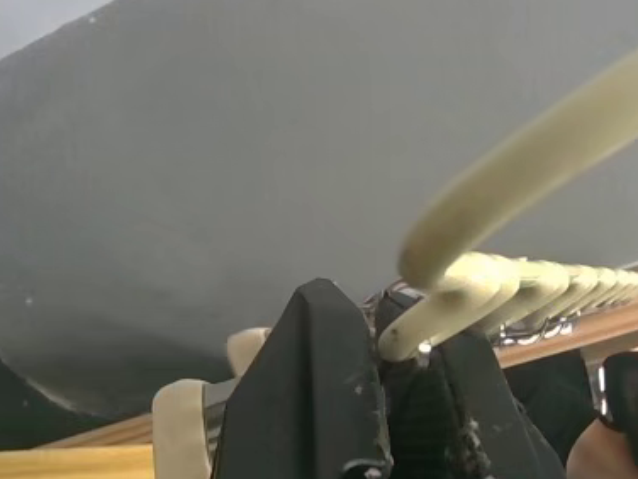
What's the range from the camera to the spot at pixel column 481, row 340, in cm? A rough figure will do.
8 centimeters
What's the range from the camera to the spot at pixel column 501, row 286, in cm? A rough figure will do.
7 centimeters
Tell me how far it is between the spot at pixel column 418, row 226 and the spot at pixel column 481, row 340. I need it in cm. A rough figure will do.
2 centimeters
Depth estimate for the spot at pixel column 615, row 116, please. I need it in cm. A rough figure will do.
6 centimeters
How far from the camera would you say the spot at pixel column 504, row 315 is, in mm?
82 millimeters
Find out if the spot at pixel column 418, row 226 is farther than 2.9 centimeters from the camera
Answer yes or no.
yes
